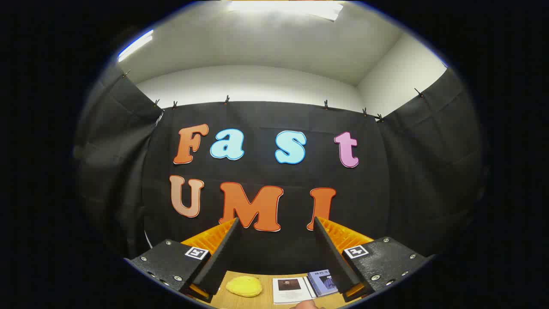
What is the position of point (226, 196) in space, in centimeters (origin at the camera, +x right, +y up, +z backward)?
(-29.8, -24.1, -74.3)

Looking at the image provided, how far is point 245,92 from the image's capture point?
1.918 meters

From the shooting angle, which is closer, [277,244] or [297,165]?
[277,244]

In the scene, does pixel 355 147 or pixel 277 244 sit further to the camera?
pixel 355 147

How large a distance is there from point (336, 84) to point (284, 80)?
118.1 cm

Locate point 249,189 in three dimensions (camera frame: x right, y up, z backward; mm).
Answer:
(-165, -196, -779)

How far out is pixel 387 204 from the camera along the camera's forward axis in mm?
796

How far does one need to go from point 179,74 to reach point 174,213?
317.4 cm

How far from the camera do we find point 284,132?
956mm

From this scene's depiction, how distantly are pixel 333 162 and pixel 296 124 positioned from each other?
41.2 cm

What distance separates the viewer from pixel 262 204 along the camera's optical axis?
0.748 m

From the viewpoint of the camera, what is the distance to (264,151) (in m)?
0.891

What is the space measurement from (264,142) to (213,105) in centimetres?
63.4

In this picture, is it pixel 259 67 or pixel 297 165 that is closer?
pixel 297 165

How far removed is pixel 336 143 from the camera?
971 millimetres

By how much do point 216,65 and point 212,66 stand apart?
99mm

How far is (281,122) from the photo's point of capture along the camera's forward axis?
100.0 centimetres

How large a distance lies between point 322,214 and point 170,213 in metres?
0.995

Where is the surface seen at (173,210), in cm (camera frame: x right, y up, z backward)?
(-69.8, -38.7, -68.0)

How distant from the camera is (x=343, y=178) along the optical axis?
867mm

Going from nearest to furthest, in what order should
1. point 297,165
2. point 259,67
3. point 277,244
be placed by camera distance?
point 277,244 → point 297,165 → point 259,67

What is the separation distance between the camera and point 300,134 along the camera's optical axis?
0.963m

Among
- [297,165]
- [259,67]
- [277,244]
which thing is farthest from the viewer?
[259,67]
